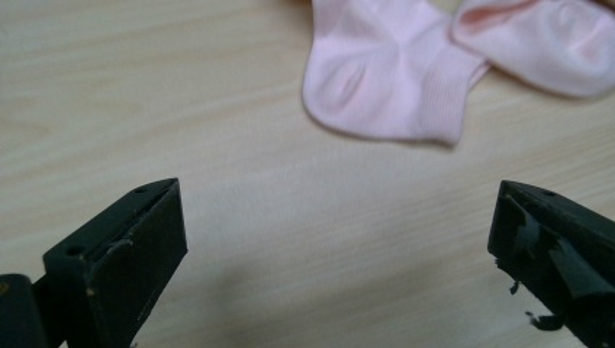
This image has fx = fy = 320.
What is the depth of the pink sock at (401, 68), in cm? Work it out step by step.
Actual size ≈ 8.5 cm
Opposite edges: (308, 63), (480, 74)
Size in pixels = √((480 - 308)² + (74 - 63)²) = 172 px
Distance = focal length · actual size / size in pixels = 320 · 8.5 / 172 = 15.8 cm
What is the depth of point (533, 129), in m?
0.139
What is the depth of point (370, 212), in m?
0.128
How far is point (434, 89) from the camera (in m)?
0.149
